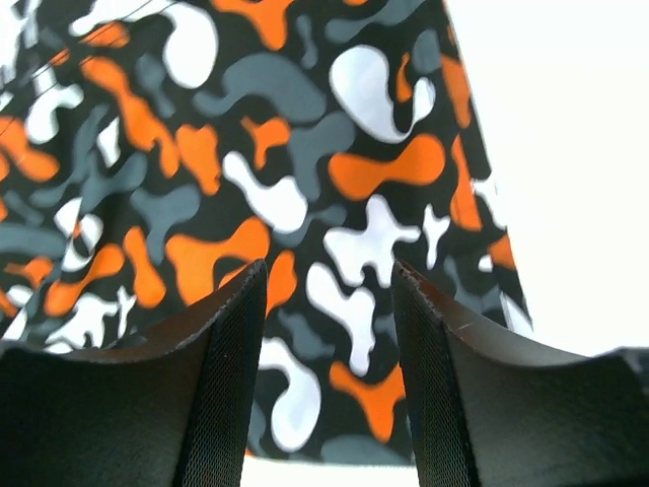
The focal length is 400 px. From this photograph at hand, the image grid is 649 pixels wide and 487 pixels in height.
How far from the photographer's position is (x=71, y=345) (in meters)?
0.276

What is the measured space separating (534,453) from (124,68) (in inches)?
10.48

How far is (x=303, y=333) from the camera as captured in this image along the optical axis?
229 mm

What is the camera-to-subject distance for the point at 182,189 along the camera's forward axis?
0.785 feet

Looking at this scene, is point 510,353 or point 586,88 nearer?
point 510,353

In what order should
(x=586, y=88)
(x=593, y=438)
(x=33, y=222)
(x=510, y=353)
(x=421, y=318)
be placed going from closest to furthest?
(x=593, y=438)
(x=510, y=353)
(x=421, y=318)
(x=586, y=88)
(x=33, y=222)

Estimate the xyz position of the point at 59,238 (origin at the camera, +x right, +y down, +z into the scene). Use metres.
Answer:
(-0.179, 0.006, 0.261)

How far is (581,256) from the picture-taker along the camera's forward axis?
0.669 feet

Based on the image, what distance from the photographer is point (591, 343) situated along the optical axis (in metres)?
0.210

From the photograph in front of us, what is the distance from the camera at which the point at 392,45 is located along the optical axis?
0.664 ft

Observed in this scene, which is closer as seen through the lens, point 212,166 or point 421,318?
point 421,318

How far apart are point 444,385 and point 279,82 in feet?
0.595

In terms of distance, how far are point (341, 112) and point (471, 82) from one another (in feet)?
0.222

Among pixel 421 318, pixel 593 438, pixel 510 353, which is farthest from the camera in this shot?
pixel 421 318

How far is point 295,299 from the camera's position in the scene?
0.231 metres

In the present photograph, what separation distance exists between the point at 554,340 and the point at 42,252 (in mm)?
329

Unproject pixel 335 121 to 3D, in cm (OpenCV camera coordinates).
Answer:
(0.4, -5.9, 21.3)

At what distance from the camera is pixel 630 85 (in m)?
0.186

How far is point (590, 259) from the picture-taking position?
20.3cm

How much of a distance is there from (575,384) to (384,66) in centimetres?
19.3

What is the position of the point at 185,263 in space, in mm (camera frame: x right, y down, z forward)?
(-89, 20, 245)

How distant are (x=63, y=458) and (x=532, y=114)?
219mm

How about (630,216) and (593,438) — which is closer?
(593,438)
